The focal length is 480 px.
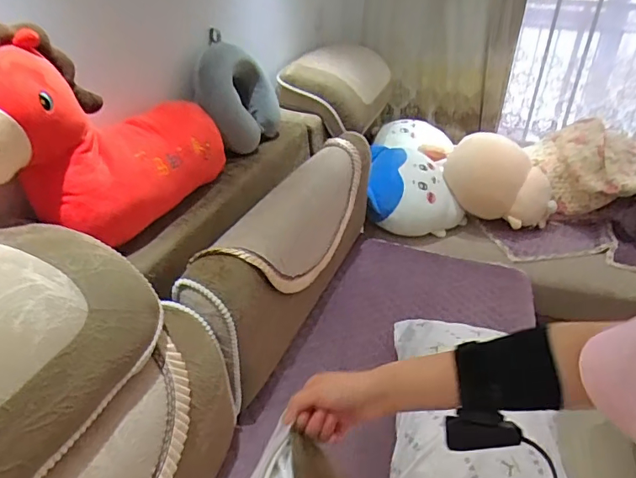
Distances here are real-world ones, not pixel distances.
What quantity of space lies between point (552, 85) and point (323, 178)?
1.730 meters

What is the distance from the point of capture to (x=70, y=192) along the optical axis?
80.0 centimetres

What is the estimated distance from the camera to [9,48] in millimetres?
701

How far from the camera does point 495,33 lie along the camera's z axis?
2.260 m

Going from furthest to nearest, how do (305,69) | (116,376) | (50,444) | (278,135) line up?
(305,69) > (278,135) > (116,376) > (50,444)

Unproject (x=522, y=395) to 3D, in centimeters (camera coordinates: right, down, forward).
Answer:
(18.9, 14.5, 44.6)

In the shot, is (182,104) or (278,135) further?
(278,135)

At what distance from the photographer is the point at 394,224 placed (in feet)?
5.881

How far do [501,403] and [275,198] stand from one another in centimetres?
92.8

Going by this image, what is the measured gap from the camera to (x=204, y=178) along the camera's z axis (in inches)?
44.12

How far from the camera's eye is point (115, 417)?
70.1 centimetres

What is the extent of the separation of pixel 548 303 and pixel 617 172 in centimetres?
61.5

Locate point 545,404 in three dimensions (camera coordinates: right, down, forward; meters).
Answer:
(0.207, 0.150, 0.439)

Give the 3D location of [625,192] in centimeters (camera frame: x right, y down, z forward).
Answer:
(109.6, -16.6, 172.4)

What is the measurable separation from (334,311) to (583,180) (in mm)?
1143

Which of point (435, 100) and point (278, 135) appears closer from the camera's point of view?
point (278, 135)

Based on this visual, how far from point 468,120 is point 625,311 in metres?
1.208

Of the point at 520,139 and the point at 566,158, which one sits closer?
the point at 566,158

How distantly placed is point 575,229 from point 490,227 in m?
0.359

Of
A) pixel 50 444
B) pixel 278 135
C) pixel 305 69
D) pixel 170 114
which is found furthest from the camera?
pixel 305 69

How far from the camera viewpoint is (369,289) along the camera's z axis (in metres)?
1.473

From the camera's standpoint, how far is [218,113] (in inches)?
47.47

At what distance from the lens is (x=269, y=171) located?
1407mm
